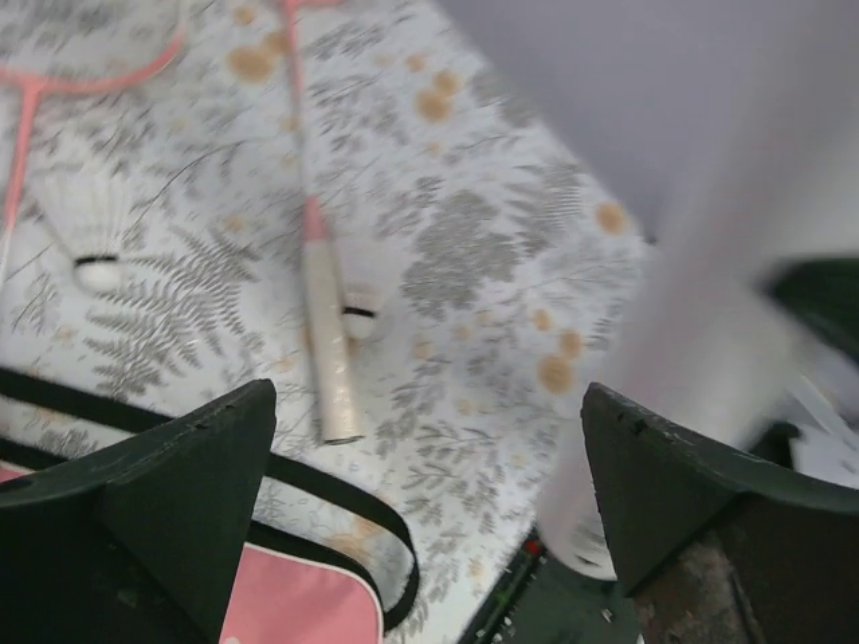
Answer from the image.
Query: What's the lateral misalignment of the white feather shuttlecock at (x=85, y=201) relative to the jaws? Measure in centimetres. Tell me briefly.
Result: Estimate: 25 cm to the left.
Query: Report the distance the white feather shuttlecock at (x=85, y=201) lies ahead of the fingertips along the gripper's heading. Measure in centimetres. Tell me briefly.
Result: Approximately 23 cm.
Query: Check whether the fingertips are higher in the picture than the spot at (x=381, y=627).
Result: Yes.
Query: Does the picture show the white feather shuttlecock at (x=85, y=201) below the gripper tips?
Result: No.
